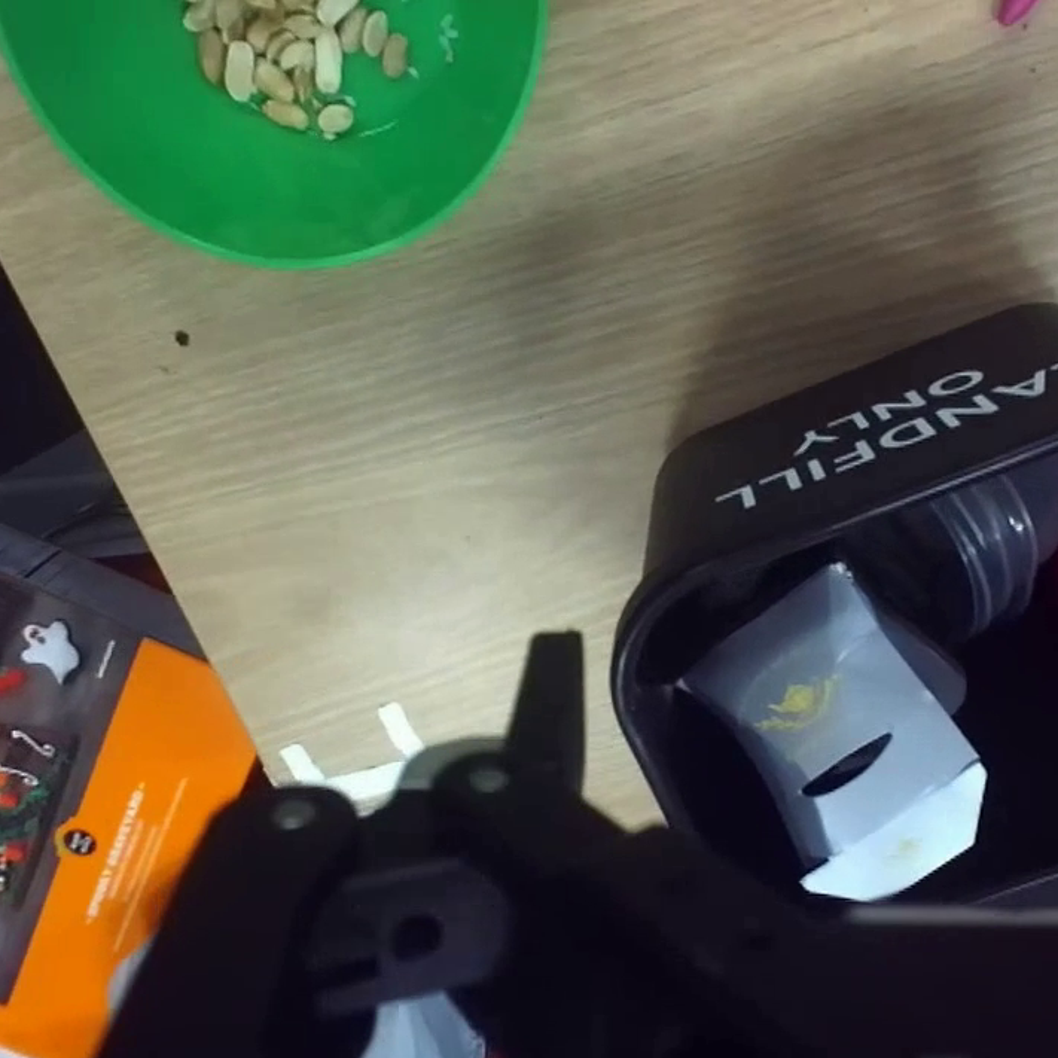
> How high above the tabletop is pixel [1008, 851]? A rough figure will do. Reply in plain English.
It's 17 cm up.
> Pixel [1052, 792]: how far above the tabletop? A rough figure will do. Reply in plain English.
Its height is 15 cm.
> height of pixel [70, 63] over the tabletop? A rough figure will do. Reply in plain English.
Its height is 6 cm.
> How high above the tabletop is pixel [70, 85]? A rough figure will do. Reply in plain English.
Its height is 6 cm.
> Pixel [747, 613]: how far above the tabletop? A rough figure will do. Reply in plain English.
It's 12 cm up.
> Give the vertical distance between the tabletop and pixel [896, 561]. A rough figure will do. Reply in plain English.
It's 9 cm up.
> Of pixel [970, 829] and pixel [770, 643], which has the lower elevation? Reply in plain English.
Pixel [770, 643] is lower.
